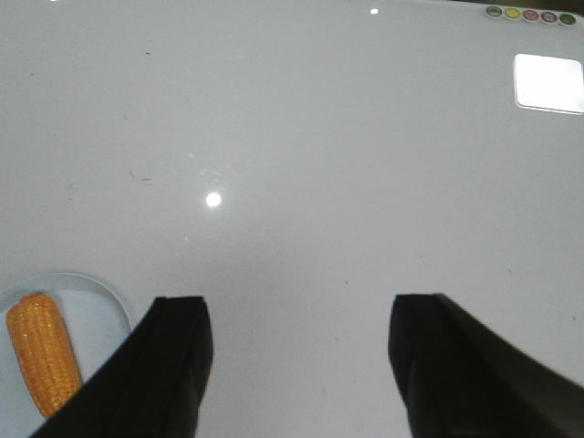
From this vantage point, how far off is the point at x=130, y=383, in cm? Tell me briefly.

The estimated depth of the point at x=130, y=383 from the camera is 7.9 centimeters.

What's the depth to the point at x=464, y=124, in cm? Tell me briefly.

The distance between the lens and the point at x=464, y=124 is 60.5 centimeters.

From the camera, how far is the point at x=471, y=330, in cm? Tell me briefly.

Looking through the camera, the point at x=471, y=330 is about 9.0 centimeters away.

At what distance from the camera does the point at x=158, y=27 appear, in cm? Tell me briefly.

The point at x=158, y=27 is at a depth of 68.2 centimeters.

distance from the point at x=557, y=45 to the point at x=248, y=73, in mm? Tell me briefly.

The 3D distance between the point at x=557, y=45 and the point at x=248, y=73 comes to 461 millimeters.

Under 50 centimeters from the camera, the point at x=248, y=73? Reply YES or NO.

NO

